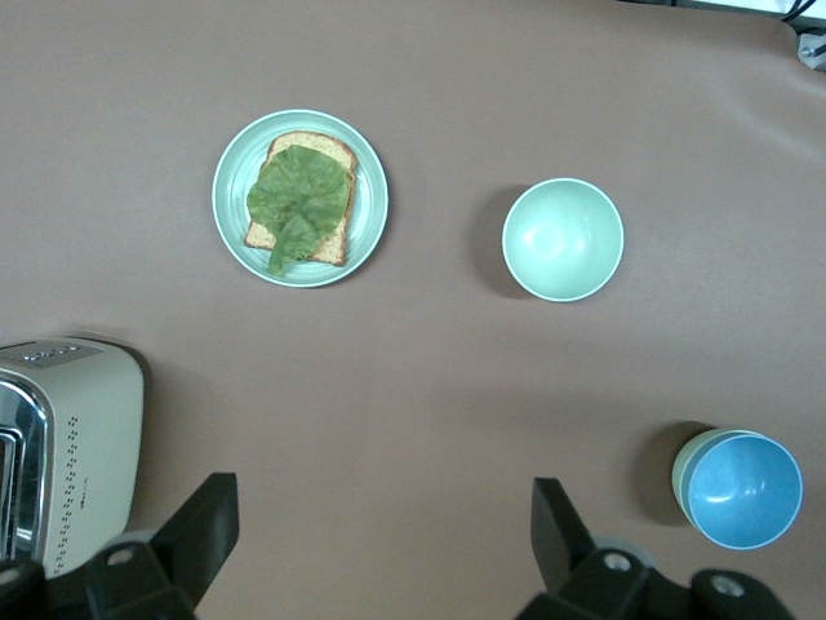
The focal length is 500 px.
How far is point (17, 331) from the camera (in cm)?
59.6
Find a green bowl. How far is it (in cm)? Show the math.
Pixel: (563, 238)
Edge pixels: (562, 178), (562, 301)
Size in the image = 301 - 178 = 123 px
Actual size ~ 13.7 cm
Depth = focal length * actual size / size in the image = 500 * 13.7 / 123 = 55.7 cm
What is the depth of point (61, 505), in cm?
46.0
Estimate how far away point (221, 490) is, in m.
0.137
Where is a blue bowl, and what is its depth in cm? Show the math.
Pixel: (741, 491)
Edge pixels: (697, 527), (792, 456)
Size in the image = sqrt((792 - 697)**2 + (527 - 456)**2) = 119 px
Actual size ~ 13.2 cm
Depth = focal length * actual size / size in the image = 500 * 13.2 / 119 = 55.5 cm
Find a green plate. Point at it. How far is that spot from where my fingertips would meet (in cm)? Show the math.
Where the fingertips would meet: at (385, 504), depth ~ 16.4 cm
Green plate: at (241, 160), depth ~ 57.7 cm
Forward = object depth - fingertip depth = 57.7 - 16.4 = 41.3 cm
Right of the fingertips ~ -19.2 cm
Down from the fingertips ~ -24.1 cm
Total distance = sqrt(forward**2 + right**2 + down**2) = sqrt(41.3**2 + (-19.2)**2 + (-24.1)**2) = 51.5 cm
